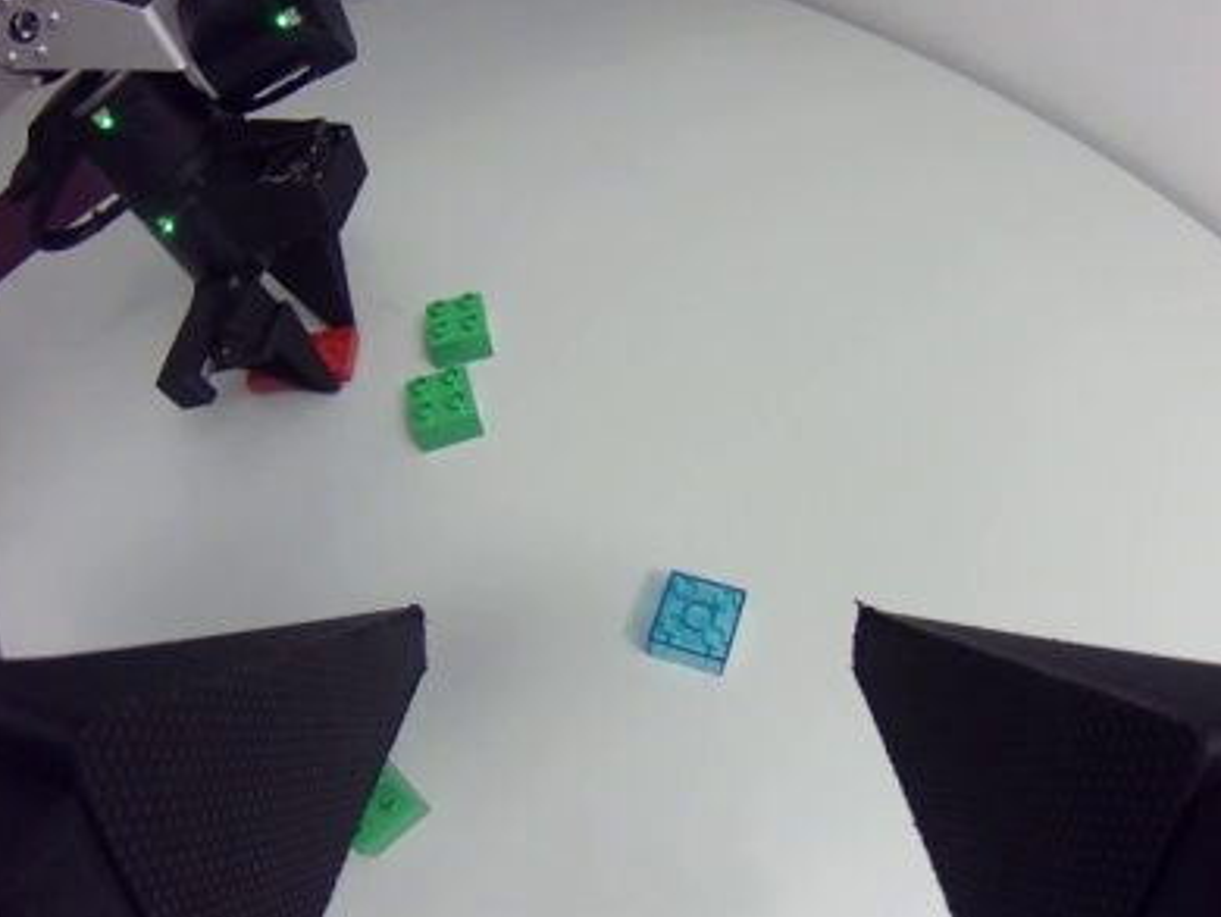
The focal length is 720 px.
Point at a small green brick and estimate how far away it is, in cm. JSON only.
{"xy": [458, 320], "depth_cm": 35.5}
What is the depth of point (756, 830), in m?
0.234
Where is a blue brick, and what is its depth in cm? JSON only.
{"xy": [699, 605], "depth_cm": 26.8}
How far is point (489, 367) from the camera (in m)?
0.361
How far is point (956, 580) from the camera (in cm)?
28.9
